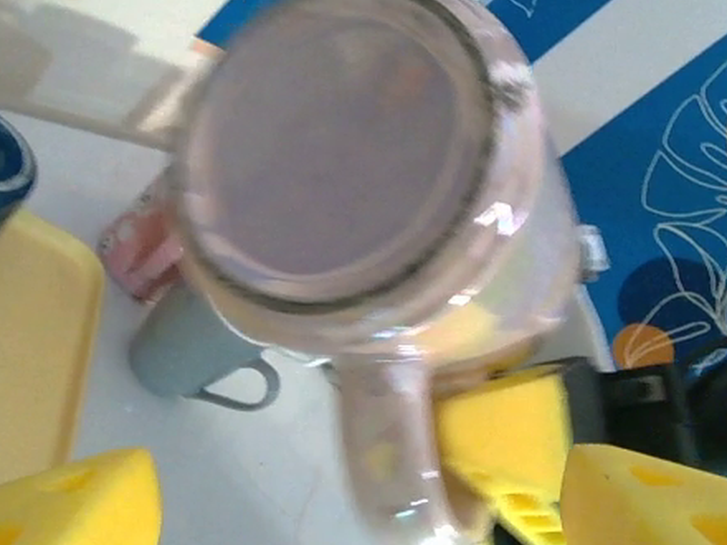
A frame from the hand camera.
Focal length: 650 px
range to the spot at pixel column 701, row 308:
0.688 meters
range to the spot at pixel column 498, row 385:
0.188 meters
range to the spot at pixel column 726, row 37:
0.675 meters
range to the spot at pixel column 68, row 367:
0.440 meters
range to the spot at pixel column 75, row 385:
0.433 meters
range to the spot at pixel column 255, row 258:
0.122 meters
